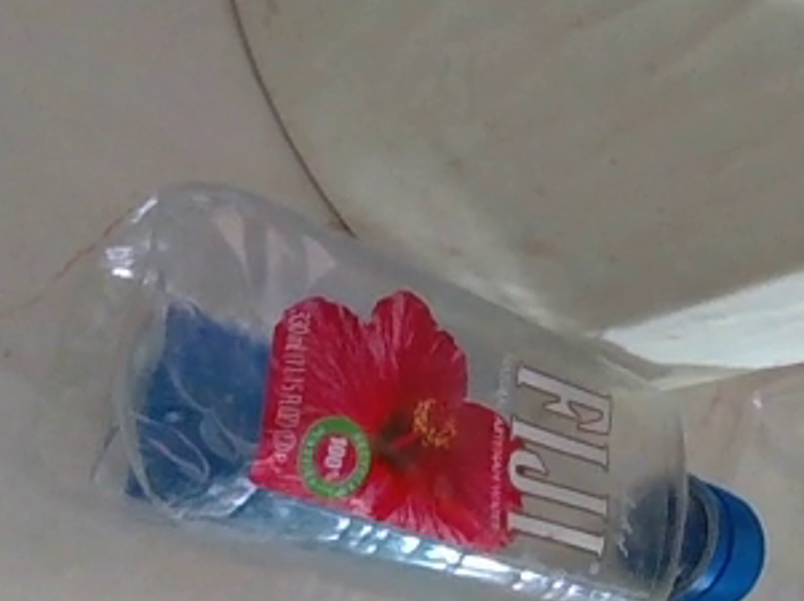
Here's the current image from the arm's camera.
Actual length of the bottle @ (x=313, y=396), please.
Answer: approx. 15.9 cm
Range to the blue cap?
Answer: approx. 23.9 cm
